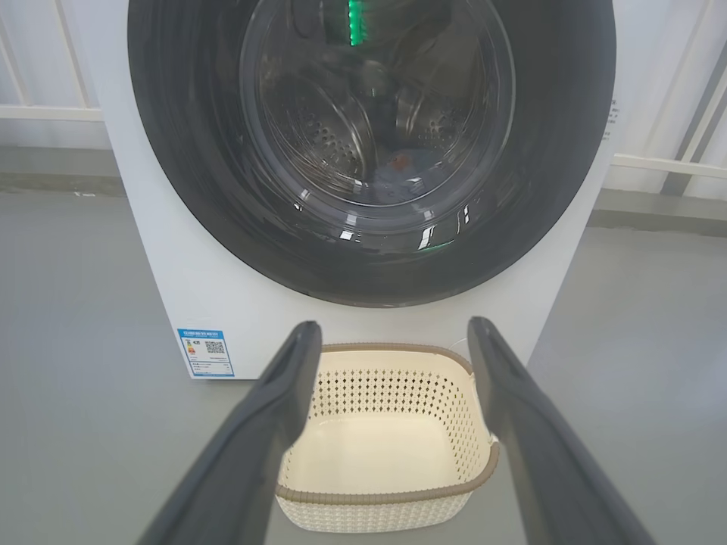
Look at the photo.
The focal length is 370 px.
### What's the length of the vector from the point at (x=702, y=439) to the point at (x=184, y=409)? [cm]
85.4 cm

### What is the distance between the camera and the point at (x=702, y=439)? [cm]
54.7 cm

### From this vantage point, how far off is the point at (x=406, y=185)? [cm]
46.9 cm

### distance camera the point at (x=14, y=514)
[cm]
48.6 cm

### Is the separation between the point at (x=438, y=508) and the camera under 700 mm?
yes

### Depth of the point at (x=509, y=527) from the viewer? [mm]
458 mm

